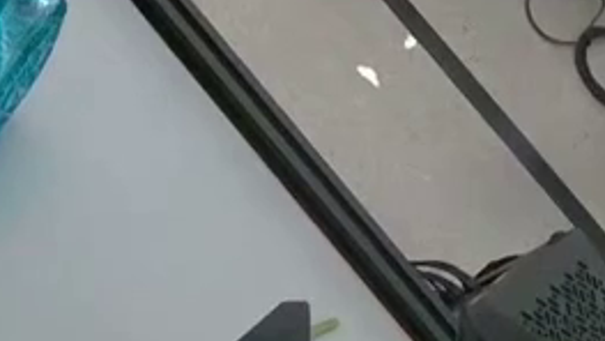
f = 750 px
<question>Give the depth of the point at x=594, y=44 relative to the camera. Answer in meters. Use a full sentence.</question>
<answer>Measured from the camera, the point at x=594, y=44 is 2.05 m away.</answer>
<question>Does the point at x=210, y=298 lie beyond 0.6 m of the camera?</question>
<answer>nope</answer>
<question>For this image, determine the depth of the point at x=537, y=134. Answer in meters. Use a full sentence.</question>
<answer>From the viewpoint of this photo, the point at x=537, y=134 is 1.80 m away.</answer>
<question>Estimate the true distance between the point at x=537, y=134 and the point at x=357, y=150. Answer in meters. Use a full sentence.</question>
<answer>Between the point at x=537, y=134 and the point at x=357, y=150, the distance is 0.53 m.</answer>
